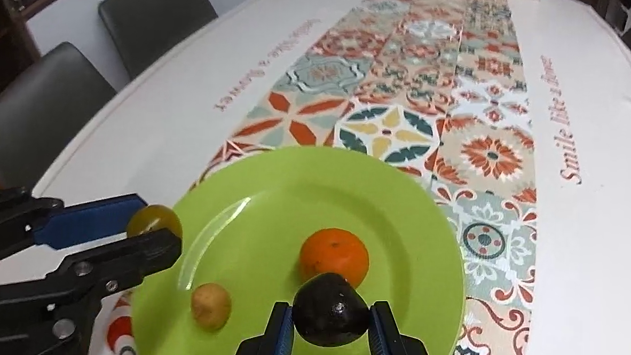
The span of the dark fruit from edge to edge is 2.6 cm.
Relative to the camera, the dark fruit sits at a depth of 11.2 cm.
